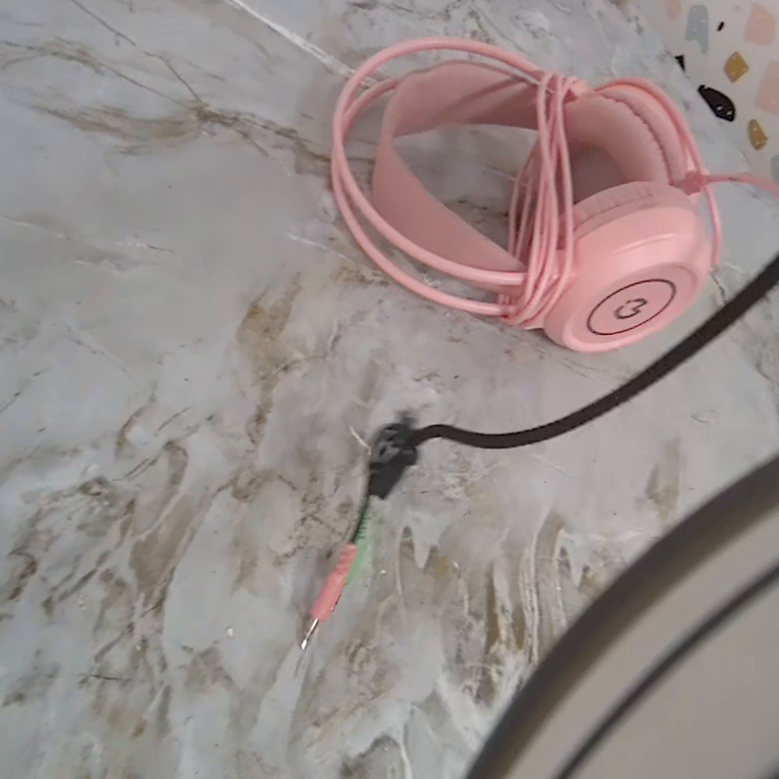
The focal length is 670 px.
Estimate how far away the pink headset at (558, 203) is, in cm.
38.3
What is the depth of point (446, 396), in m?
0.375
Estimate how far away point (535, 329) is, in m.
0.422
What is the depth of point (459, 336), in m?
0.394
